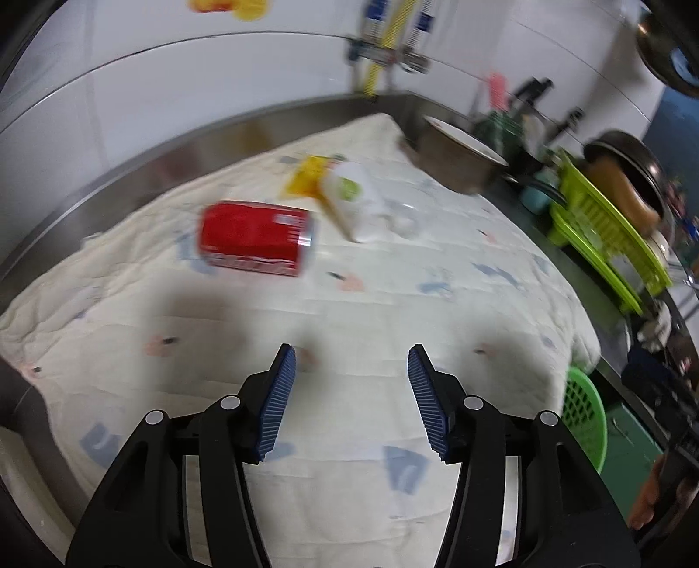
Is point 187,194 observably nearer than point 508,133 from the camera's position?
Yes

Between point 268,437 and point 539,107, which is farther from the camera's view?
point 539,107

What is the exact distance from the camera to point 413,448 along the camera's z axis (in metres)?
0.193

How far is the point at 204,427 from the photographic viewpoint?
0.060m

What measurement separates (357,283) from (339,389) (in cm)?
11.5

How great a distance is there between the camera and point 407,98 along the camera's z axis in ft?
1.731

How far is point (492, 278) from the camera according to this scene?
34.0cm

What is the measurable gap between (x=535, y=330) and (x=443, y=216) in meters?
0.224

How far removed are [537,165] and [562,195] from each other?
0.165 m

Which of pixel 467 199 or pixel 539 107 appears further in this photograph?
pixel 539 107

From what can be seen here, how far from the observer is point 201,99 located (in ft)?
0.663

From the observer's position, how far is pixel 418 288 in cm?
30.0

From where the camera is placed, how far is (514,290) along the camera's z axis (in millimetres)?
338

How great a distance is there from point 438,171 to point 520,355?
0.351 m

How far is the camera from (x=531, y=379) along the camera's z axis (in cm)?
25.5

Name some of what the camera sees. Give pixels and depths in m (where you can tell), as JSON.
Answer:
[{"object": "pale quilted cloth", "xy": [350, 315], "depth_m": 0.260}, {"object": "yellow wrapper", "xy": [306, 177], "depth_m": 0.319}, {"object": "steel counter", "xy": [131, 171]}, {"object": "red drink can", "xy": [257, 238], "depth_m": 0.223}, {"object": "toppled white cup", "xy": [354, 201], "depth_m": 0.288}]

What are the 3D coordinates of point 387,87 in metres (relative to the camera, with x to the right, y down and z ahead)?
(0.077, -0.422, 0.470)

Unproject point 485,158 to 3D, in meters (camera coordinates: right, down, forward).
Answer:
(0.232, -0.216, 0.394)
